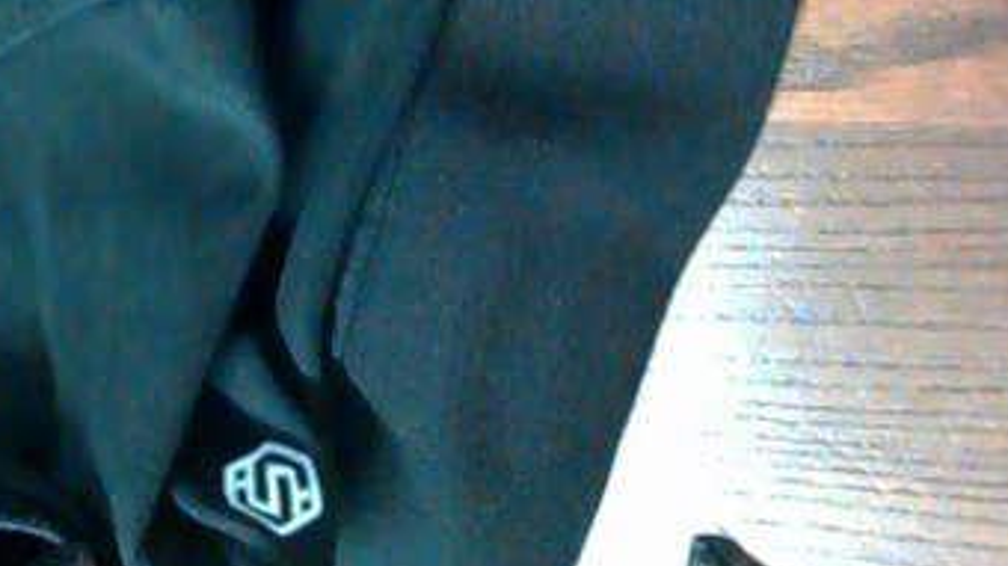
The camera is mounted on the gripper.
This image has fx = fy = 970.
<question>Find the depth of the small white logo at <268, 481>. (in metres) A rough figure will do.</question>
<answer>about 0.18 m</answer>
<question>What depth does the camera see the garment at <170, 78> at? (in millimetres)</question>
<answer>about 175 mm</answer>
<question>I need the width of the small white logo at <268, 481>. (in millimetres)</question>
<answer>about 16 mm</answer>
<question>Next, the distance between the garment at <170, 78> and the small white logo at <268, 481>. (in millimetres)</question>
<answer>about 76 mm</answer>
